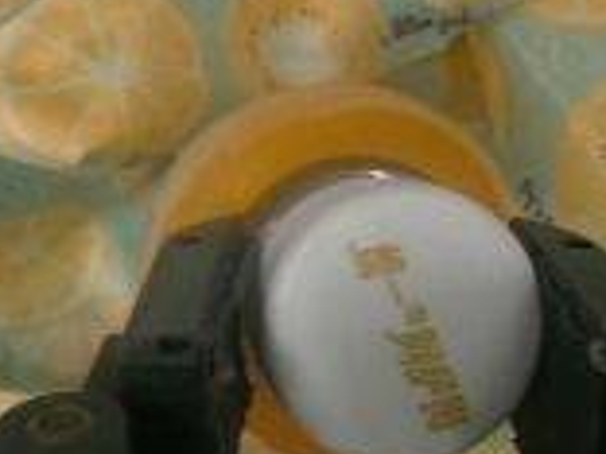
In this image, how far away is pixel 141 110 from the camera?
17.0cm

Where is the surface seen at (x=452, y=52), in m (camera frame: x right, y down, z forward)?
(0.040, -0.046, 0.225)

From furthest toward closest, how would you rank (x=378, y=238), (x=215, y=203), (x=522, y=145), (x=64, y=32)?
(x=522, y=145) > (x=64, y=32) > (x=215, y=203) > (x=378, y=238)

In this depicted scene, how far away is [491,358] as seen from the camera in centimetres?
9.1

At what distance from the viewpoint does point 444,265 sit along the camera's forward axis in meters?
0.091

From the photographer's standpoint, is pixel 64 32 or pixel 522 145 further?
pixel 522 145

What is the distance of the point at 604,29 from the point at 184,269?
168mm

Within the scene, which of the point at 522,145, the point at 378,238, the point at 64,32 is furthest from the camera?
the point at 522,145

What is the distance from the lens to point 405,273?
0.297 ft

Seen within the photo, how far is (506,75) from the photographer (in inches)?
8.79

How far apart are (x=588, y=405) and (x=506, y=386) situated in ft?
0.045

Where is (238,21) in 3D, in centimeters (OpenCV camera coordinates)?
(-1.5, -4.7, 19.6)

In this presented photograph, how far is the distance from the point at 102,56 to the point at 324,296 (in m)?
0.100

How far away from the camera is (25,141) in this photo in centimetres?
16.4

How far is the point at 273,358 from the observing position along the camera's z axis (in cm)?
9.1

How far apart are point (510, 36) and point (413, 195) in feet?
0.472

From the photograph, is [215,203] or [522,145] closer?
[215,203]

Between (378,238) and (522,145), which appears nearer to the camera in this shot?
(378,238)

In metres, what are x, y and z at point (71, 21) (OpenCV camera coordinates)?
(-0.047, -0.041, 0.171)

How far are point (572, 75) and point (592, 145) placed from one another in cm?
1.9

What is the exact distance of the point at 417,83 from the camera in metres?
0.225

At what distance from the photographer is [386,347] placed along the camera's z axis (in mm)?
90

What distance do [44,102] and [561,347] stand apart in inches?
4.56
